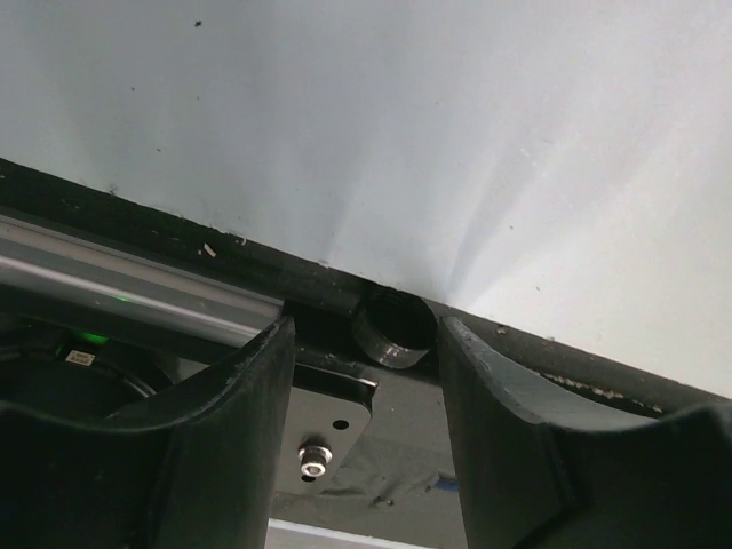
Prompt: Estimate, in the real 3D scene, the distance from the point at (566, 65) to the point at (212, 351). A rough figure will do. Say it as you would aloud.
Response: one hundred thirty-seven millimetres

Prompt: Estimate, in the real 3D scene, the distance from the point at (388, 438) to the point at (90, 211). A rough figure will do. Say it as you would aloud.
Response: one hundred thirty-seven millimetres

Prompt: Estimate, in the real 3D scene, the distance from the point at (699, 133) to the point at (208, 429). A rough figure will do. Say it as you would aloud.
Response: one hundred thirty-seven millimetres

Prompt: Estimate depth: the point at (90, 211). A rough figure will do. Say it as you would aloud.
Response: one hundred thirty-one millimetres

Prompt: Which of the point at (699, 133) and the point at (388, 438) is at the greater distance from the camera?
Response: the point at (388, 438)

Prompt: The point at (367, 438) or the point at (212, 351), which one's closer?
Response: the point at (212, 351)

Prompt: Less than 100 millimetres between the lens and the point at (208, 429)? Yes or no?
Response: yes

